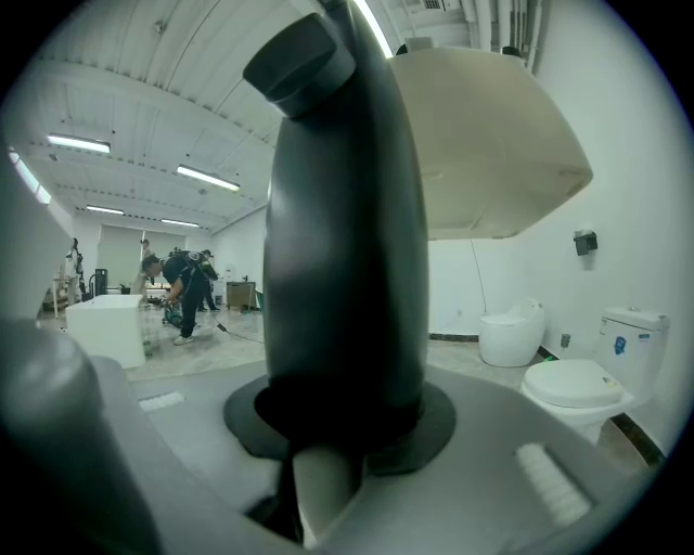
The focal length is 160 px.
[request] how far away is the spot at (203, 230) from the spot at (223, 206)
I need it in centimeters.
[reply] About 229.4 centimeters apart.
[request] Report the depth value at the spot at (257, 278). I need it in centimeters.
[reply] Roughly 367.3 centimeters from the viewpoint.
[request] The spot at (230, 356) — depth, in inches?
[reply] 53.8 inches.
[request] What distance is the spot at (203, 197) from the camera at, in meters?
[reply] I'd say 2.945 meters.
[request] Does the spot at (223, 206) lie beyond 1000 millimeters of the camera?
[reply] yes
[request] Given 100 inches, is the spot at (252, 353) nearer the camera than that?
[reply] yes
